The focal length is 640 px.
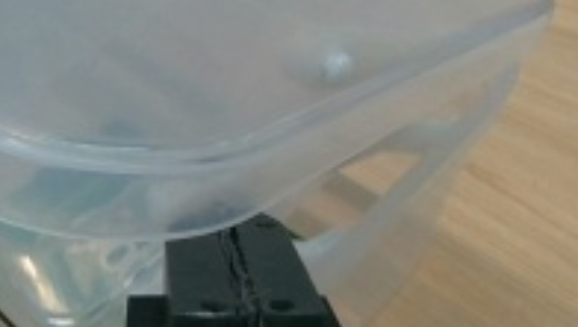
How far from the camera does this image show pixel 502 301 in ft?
0.877

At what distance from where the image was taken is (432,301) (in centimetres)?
26.5

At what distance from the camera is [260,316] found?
0.267 feet

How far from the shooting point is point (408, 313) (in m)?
0.260

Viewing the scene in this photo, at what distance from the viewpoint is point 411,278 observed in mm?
271

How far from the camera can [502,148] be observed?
1.068ft

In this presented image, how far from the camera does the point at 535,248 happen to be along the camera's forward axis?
286 mm

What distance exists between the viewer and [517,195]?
30.5cm

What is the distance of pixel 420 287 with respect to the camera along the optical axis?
26.9cm
